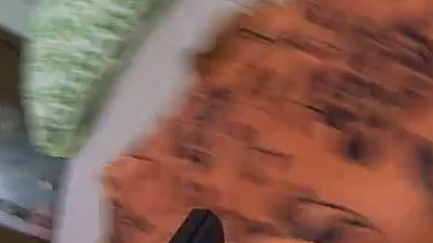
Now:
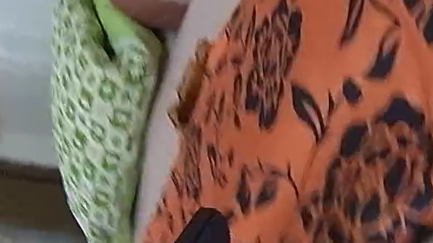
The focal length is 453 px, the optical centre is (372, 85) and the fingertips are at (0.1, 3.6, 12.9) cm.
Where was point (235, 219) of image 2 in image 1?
[271, 236]
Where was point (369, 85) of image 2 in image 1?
out of view
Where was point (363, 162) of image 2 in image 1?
out of view
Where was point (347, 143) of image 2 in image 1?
out of view
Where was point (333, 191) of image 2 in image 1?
out of view
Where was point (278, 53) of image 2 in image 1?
[398, 82]
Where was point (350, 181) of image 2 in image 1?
out of view
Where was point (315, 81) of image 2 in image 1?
out of view
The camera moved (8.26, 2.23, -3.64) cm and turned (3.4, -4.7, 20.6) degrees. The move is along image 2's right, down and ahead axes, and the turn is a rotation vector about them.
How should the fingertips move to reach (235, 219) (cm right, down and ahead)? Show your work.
Same point in image 1: (271, 236)
Lens distortion: noticeable, but triangulation still works here
With the camera's turn undone = (271, 236) rotated by (-3.4, 4.7, -20.6) degrees = (372, 284)
Shift in x = 372 - 235 = 137 px
Pixels from centre = 372 - 372 = 0 px
Depth = (focal length × move right - pixels from centre × move ahead) / shift = (453 × 8.26 - 0 × (-3.64)) / 137 = (3741.78 - 0) / 137 = 3741.78 / 137 = 27.3 cm
Right of the camera ≈ -8.8 cm
Down from the camera ≈ 8.6 cm
From the fingertips = (right, down, depth) - fingertips = (-8.8, 8.6, 27.3) - (0.1, 3.6, 12.9) = (-8.9, 5.0, 14.4) cm
Between the fingers? no
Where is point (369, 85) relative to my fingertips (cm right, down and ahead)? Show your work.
Same point in image 1: out of view, so can't triangulate
Estimated depth ≈ 17.4 cm
Right of the camera = (x - centre x) × depth / focal length = (369 - 372) × 17.4 / 453 = -0.1 cm
Down from the camera = (y - centre y) × depth / focal length = (85 - 85) × 17.4 / 453 = 0.0 cm
From the fingertips = (right, down, depth) - fingertips = (-0.1, 0.0, 17.4) - (0.1, 3.6, 12.9) = (-0.2, -3.6, 4.5) cm
Between the fingers? no
